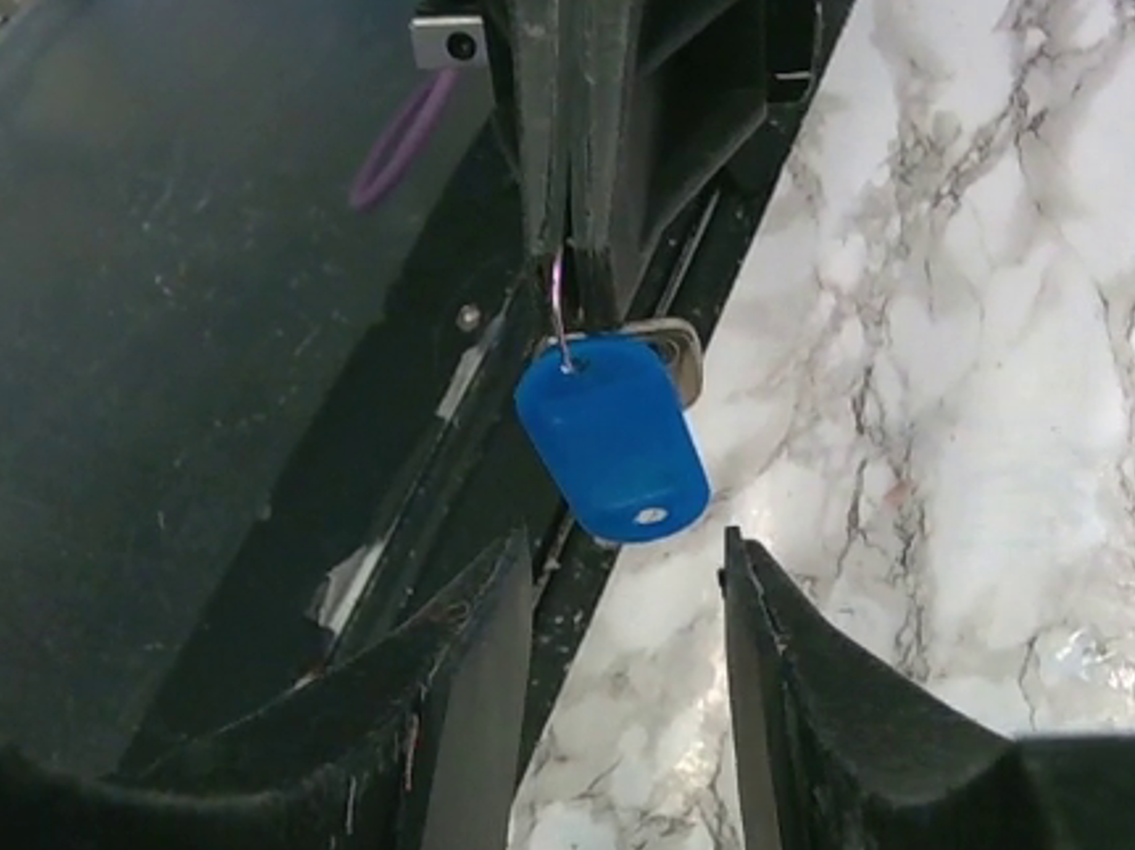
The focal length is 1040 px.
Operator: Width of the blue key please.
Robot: 0.9 inches.
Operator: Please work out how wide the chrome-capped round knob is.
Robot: I'd need a view that shows the chrome-capped round knob, and this one doesn't.
